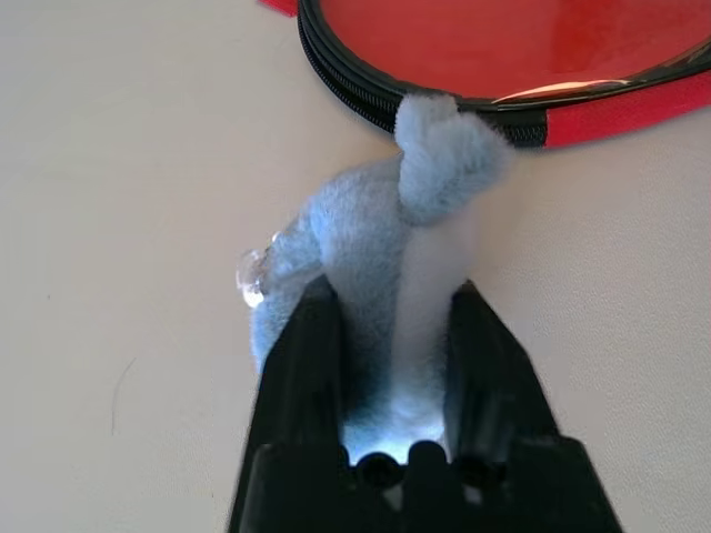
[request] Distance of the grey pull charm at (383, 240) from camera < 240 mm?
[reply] yep
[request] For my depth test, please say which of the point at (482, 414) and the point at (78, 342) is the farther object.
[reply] the point at (78, 342)
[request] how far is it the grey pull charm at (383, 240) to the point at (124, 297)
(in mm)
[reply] 139 mm
